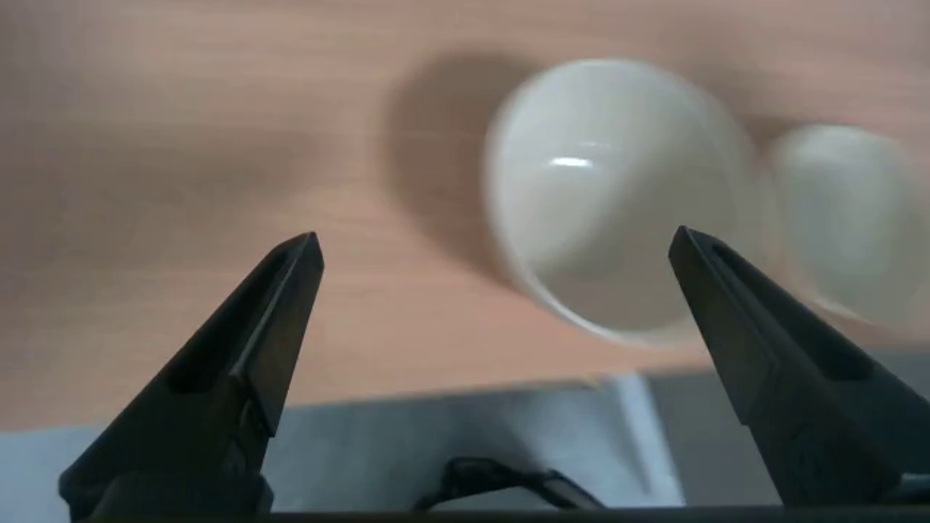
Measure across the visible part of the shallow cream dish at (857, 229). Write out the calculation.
True size ≈ 14.4 cm
Edge pixels: (838, 126), (874, 322)
Apparent size = √((874 - 838)² + (322 - 126)²) = 199 px
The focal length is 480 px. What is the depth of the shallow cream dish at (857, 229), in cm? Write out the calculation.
Distance = focal length × true size / apparent size = 480 × 14.4 / 199 = 34.7 cm
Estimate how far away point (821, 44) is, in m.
0.394
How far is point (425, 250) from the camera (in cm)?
28.4
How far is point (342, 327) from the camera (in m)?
0.265
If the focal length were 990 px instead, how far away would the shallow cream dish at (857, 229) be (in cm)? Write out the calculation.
Distance = focal length × true size / apparent size = 990 × 14.4 / 199 = 71.6 cm
